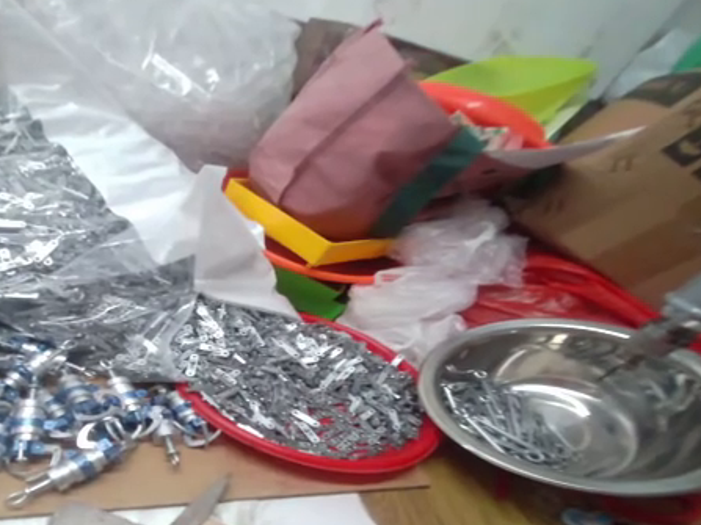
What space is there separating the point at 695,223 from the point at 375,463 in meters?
0.362

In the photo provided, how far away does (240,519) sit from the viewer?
257 mm

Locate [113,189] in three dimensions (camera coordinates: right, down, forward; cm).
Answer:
(-17.8, -7.7, 37.5)

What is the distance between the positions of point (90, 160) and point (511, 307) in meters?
0.420

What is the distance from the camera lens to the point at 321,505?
0.296 metres

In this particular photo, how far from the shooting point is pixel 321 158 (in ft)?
1.538

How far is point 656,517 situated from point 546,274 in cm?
29.1

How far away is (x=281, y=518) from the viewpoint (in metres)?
0.273

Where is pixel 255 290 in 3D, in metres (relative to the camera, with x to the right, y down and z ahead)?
(-0.081, 0.029, 0.437)

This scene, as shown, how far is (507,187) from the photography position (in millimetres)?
574

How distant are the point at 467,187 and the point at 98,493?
474mm

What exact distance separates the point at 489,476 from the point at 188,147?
0.492 m

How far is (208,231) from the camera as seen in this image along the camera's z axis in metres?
0.359

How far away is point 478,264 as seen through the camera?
0.538 meters

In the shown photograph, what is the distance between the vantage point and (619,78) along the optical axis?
850mm

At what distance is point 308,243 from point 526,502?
13.04 inches

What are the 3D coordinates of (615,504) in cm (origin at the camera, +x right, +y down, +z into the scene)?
(19.4, 23.9, 39.3)

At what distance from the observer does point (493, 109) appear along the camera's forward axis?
1.750 ft
